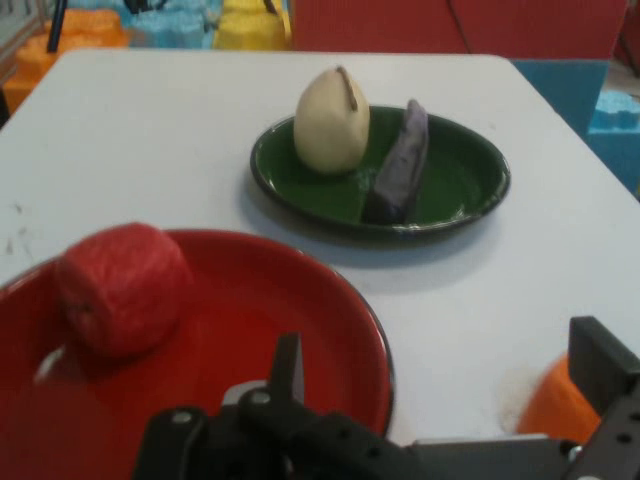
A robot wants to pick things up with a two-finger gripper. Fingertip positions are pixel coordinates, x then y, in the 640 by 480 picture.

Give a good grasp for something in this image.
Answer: [[44, 303], [202, 273]]

